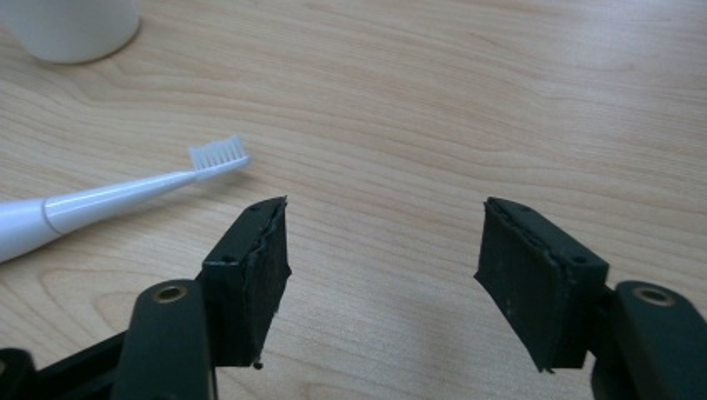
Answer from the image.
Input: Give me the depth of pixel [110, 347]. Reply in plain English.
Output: Estimated at 63 mm.
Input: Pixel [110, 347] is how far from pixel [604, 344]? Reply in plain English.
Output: It's about 89 mm.
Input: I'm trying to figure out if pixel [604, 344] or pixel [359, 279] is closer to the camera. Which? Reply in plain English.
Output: pixel [604, 344]
